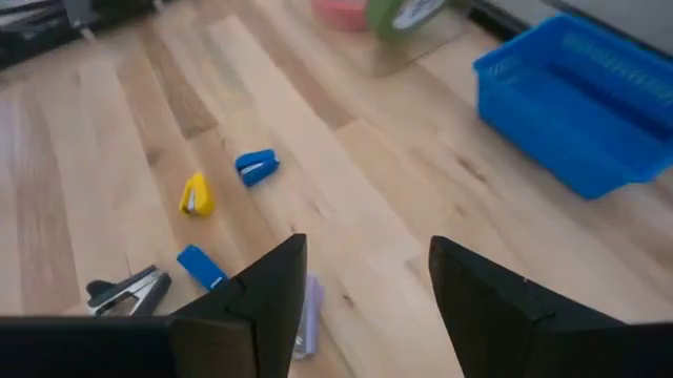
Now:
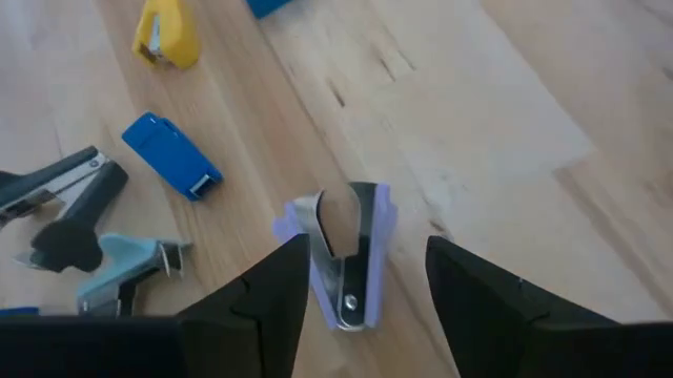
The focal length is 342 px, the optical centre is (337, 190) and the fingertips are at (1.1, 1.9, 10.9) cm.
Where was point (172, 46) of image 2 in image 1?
[202, 206]
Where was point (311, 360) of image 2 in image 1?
out of view
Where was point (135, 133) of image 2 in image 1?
[184, 257]
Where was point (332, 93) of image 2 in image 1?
[289, 227]
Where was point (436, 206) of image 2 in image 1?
[345, 285]
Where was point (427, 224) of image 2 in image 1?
[340, 296]
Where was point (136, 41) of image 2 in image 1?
[180, 204]
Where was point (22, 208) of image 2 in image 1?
[110, 304]
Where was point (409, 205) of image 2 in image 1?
[331, 286]
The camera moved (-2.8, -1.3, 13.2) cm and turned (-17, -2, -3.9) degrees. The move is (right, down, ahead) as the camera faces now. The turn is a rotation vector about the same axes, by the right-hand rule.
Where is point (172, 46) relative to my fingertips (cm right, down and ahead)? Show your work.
Same point in image 1: (202, 206)
Lens distortion: small
Corrected for the turn = (202, 206) rotated by (17, 2, 3.9) degrees = (214, 94)
Shift in y = 94 − 46 = 48 px
Pixels from centre = 94 − 190 = -96 px
Depth = (focal length × move down − pixels from centre × move ahead) ÷ shift = (342 × (-1.3) − (-96) × 13.2) ÷ 48 = (-444.6 − (-1267.2)) ÷ 48 = 822.6 ÷ 48 = 17.1 cm
Right of the camera = (x − centre x) × depth ÷ focal length = (172 − 337) × 17.1 ÷ 342 = -8.3 cm
Down from the camera = (y − centre y) × depth ÷ focal length = (46 − 190) × 17.1 ÷ 342 = -7.2 cm
From the fingertips = (right, down, depth) − fingertips = (-8.3, -7.2, 17.1) − (1.1, 1.9, 10.9) = (-9.4, -9.1, 6.2) cm
If I closed now, would that point be between the fingertips? no
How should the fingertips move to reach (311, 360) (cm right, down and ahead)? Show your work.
Same point in image 1: out of view, so can't triangulate
Depth by eye ≈ 13.4 cm
Right of the camera = (x − centre x) × depth ÷ focal length = (311 − 337) × 13.4 ÷ 342 = -1.0 cm
Down from the camera = (y − centre y) × depth ÷ focal length = (360 − 190) × 13.4 ÷ 342 = 6.7 cm
From the fingertips = (right, down, depth) − fingertips = (-1.0, 6.7, 13.4) − (1.1, 1.9, 10.9) = (-2.1, 4.8, 2.5) cm
If I closed now, would that point be between the fingertips? no
